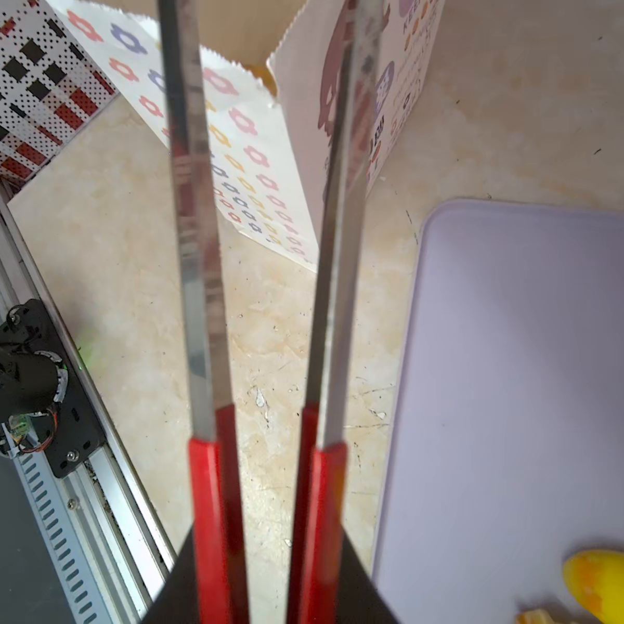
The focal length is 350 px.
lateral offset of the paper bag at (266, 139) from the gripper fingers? 0.3 cm right
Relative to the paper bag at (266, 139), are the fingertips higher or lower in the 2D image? lower
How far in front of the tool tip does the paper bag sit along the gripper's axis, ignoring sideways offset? ~10.1 cm
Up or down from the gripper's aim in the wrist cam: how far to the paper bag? 7.9 cm up
